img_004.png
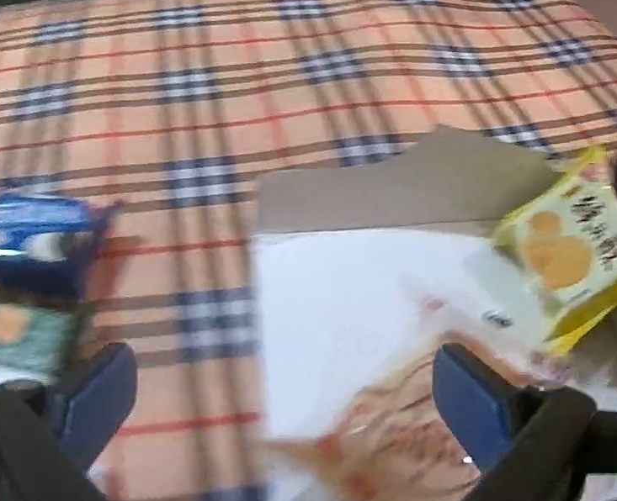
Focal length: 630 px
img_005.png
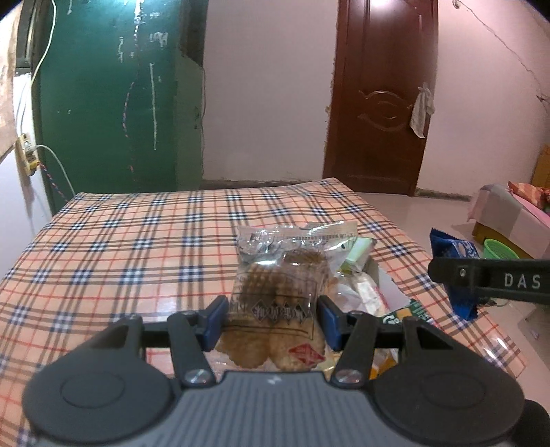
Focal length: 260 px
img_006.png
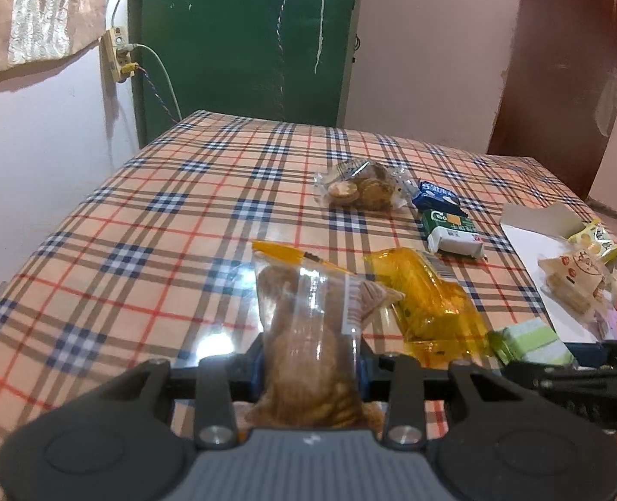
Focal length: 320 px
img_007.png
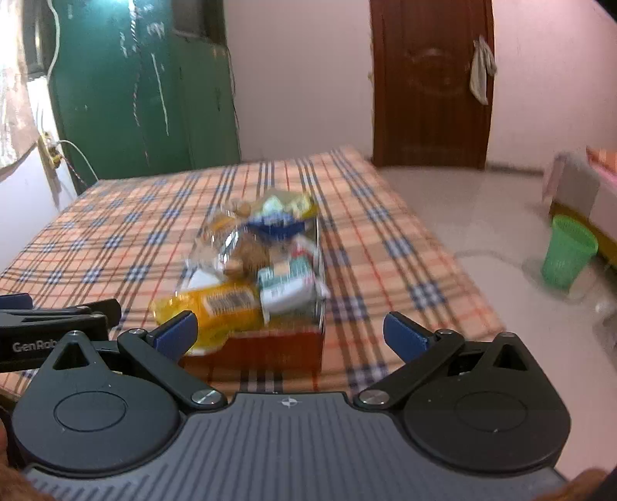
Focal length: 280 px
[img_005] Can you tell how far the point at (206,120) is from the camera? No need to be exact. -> 1.44 m
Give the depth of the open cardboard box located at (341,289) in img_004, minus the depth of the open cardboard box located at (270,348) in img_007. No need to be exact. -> 0.05 m
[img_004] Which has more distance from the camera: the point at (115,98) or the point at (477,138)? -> the point at (115,98)
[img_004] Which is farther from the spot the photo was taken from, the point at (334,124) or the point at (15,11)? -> the point at (15,11)
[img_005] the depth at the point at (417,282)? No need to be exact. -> 0.39 m
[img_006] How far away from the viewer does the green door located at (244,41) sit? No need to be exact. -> 0.67 m
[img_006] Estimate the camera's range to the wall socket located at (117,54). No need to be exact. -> 0.60 m
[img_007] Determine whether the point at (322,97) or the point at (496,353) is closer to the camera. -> the point at (496,353)
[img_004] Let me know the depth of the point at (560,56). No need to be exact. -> 0.45 m
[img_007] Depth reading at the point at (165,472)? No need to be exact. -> 0.03 m
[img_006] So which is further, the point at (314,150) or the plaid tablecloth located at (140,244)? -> the point at (314,150)
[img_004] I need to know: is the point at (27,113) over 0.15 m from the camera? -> yep
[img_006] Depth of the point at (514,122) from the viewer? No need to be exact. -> 1.42 m
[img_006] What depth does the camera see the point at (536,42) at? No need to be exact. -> 1.11 m
